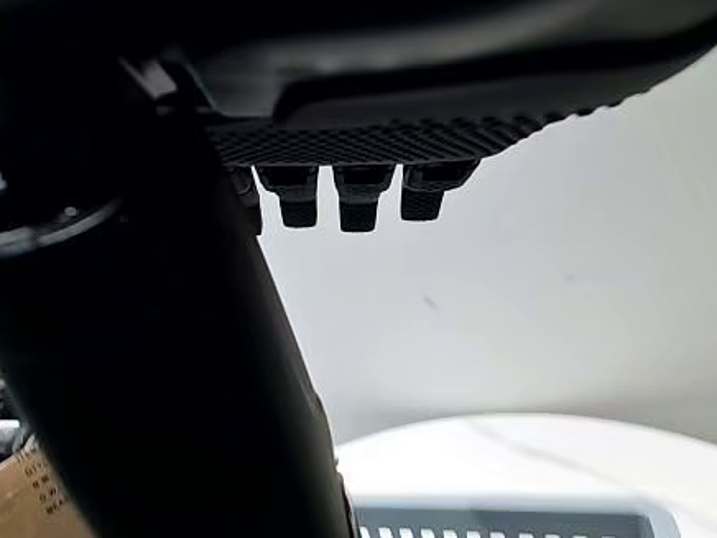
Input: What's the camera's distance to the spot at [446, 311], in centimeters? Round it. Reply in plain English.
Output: 66 cm, roughly.
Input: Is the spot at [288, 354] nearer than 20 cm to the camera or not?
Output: Yes.
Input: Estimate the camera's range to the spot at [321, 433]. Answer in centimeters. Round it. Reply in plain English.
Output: Around 7 cm.
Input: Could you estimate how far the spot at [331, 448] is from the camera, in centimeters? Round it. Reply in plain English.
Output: Looks like 8 cm.
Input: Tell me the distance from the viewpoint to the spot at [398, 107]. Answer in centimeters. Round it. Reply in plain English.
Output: It's roughly 7 cm from the lens.
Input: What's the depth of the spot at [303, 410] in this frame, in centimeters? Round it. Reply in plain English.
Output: I'd estimate 7 cm.
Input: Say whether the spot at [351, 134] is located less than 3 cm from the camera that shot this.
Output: No.
